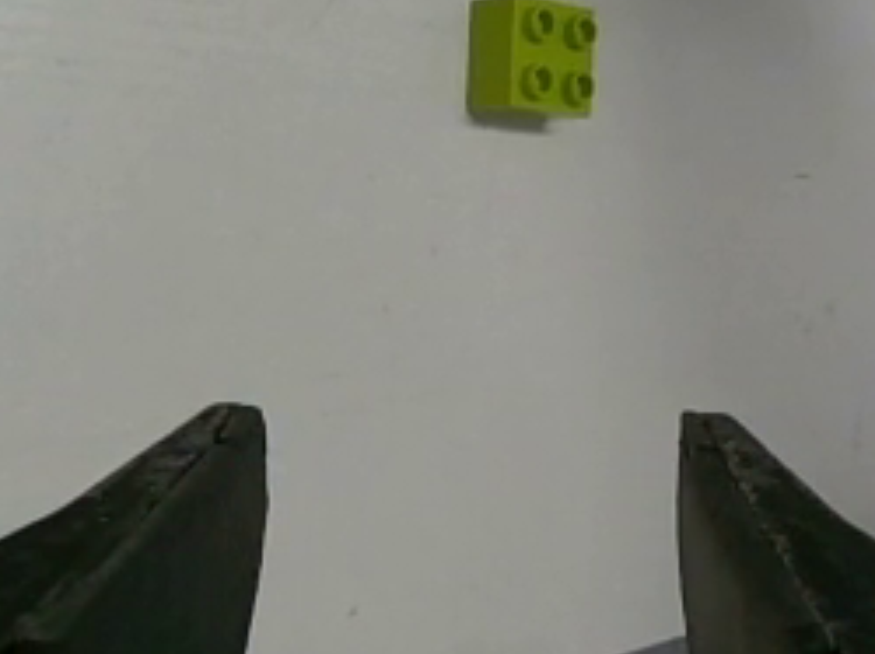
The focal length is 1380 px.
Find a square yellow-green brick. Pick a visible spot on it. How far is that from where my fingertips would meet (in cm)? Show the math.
Where the fingertips would meet: at (466, 440), depth ≈ 14.9 cm
Square yellow-green brick: at (530, 64), depth ≈ 38.3 cm
Forward = object depth - fingertip depth = 38.3 - 14.9 = 23.4 cm
Right of the fingertips ≈ 0.9 cm
Down from the fingertips ≈ -7.8 cm
Straight-line distance = √(forward² + right² + down²) = √(23.4² + 0.9² + (-7.8)²) = 24.7 cm
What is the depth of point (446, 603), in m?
0.394
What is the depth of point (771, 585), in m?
0.093
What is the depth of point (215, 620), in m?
0.127
